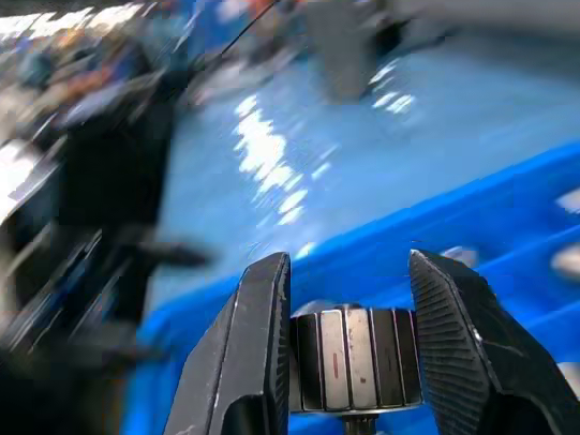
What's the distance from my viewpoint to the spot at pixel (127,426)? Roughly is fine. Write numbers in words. twenty centimetres
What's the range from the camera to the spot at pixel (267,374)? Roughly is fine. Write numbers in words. six centimetres
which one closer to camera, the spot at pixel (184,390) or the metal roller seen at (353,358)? the spot at pixel (184,390)
